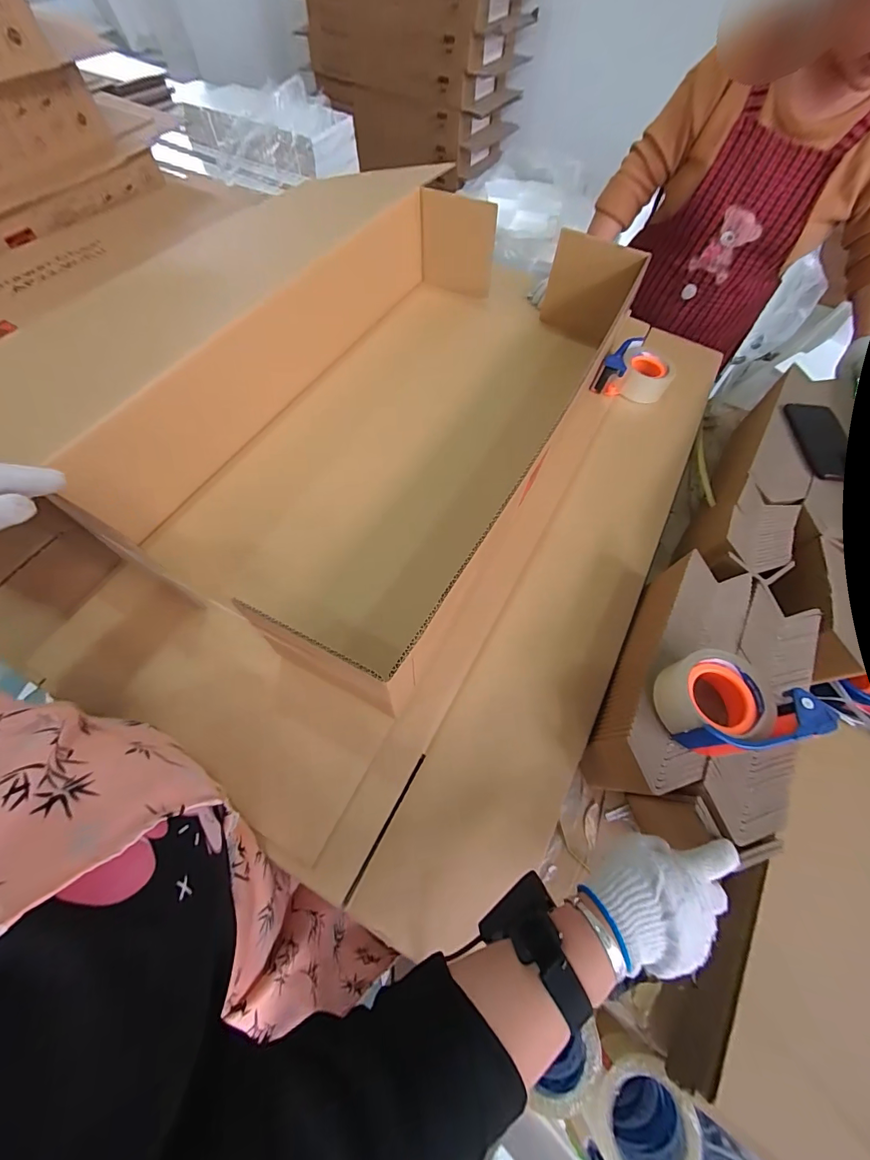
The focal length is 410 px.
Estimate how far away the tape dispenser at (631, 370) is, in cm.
83.8
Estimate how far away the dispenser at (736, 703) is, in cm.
43.4
